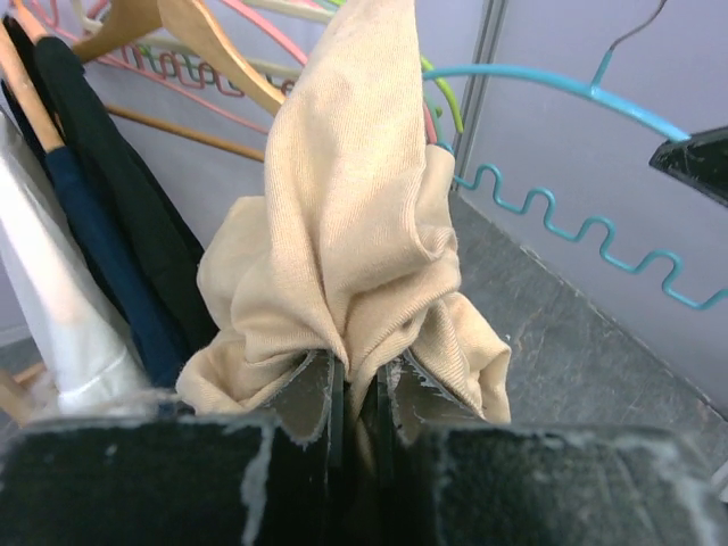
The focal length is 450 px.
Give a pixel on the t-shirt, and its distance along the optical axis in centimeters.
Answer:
(353, 204), 11.5 centimeters

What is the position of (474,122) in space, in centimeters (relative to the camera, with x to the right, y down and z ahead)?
(22.3, -32.2, 94.9)

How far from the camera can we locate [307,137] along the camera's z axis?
0.415ft

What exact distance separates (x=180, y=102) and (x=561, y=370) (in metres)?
0.68

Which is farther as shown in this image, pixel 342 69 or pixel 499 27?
pixel 499 27

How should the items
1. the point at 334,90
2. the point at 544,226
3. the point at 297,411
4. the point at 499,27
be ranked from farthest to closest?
the point at 544,226 → the point at 499,27 → the point at 334,90 → the point at 297,411

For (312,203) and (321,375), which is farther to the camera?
(312,203)

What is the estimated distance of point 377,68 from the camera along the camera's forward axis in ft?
0.43

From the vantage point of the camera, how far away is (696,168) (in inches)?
10.41

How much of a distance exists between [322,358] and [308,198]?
0.04 m

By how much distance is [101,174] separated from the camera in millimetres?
271

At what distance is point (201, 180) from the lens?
2.216 ft

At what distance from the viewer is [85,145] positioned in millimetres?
263

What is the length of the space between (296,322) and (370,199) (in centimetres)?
3.7

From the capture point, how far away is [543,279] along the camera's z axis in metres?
0.86

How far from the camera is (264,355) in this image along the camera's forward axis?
11.9 cm

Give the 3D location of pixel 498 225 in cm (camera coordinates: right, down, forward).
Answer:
(28.4, -10.3, 98.6)

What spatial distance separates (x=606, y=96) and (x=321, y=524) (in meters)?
0.32
